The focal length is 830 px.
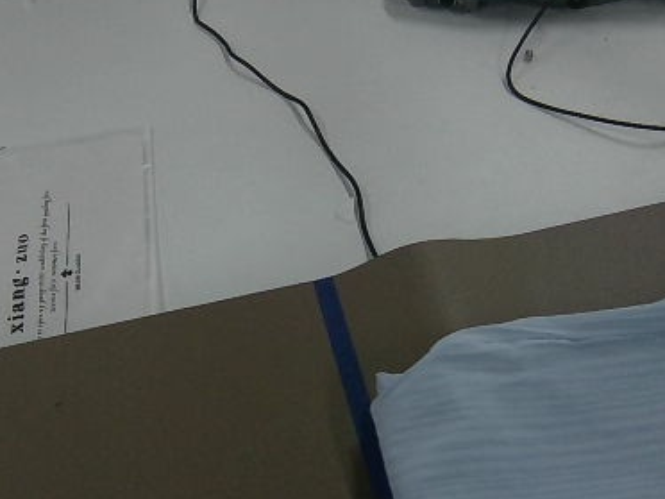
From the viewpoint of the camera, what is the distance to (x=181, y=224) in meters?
0.579

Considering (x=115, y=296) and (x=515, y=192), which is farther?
(x=515, y=192)

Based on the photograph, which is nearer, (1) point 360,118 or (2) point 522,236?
(2) point 522,236

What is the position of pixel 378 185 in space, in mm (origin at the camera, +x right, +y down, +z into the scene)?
(32, -46, 596)

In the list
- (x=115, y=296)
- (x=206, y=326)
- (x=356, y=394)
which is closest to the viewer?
(x=356, y=394)

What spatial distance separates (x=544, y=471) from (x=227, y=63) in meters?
0.459

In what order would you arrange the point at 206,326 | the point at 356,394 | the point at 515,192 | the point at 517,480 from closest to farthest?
the point at 517,480 < the point at 356,394 < the point at 206,326 < the point at 515,192

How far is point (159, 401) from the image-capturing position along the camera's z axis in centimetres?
37.5

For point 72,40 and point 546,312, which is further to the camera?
point 72,40

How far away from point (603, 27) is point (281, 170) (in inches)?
11.81

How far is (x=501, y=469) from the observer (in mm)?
345

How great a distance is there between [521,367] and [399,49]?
0.384 m

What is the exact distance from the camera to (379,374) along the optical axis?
0.372 m

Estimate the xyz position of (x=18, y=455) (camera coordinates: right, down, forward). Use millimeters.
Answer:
(-139, 91, 361)

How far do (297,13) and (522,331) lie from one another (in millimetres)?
437

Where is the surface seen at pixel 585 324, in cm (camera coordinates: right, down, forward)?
(11.7, 3.5, 38.7)

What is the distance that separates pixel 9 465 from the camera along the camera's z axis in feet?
1.176

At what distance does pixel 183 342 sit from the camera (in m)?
0.394

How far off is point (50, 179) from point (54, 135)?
5.0 cm

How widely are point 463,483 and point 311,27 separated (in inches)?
18.77

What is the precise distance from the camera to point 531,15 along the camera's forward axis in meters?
0.710

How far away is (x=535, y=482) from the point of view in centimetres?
34.2

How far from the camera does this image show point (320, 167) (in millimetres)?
610
